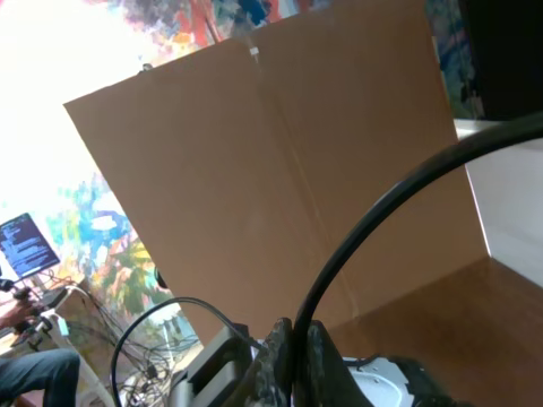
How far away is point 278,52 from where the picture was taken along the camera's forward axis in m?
0.813

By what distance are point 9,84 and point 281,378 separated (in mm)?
2761

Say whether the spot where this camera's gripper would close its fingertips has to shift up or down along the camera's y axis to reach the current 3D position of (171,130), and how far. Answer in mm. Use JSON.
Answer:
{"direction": "up", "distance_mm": 194}

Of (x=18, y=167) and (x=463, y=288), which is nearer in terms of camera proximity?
(x=463, y=288)

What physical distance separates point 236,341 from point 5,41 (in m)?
2.580

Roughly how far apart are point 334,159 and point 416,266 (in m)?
0.389

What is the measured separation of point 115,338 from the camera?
8.221ft

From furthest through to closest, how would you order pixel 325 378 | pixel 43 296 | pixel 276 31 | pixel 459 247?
pixel 43 296, pixel 459 247, pixel 276 31, pixel 325 378

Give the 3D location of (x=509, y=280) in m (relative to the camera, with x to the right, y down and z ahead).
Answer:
(0.603, 0.197, 0.876)

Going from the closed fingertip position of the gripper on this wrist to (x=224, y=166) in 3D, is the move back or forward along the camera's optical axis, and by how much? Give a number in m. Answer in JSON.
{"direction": "forward", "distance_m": 0.765}

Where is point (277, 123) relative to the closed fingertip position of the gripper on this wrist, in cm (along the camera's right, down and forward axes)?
(0.8, -21.9, 75.7)

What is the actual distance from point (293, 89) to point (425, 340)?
657 millimetres

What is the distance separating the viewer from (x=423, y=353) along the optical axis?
31.31 inches

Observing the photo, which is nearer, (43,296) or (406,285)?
(406,285)

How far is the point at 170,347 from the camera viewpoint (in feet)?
8.448

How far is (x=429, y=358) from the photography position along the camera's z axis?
775 mm

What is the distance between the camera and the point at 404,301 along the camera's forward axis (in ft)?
3.212

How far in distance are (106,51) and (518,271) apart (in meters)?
2.381

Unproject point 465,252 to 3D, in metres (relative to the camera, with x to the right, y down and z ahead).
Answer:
(0.551, 0.140, 0.996)

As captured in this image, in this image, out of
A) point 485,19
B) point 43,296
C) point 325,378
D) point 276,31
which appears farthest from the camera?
point 43,296

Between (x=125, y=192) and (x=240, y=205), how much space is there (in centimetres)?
25.5

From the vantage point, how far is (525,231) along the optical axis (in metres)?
0.795

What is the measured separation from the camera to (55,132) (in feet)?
7.649

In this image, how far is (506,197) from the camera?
817mm

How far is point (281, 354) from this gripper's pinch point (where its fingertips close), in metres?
0.023

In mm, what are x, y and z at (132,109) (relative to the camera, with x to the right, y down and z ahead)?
(-290, -200, 801)

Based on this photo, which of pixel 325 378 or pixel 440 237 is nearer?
pixel 325 378
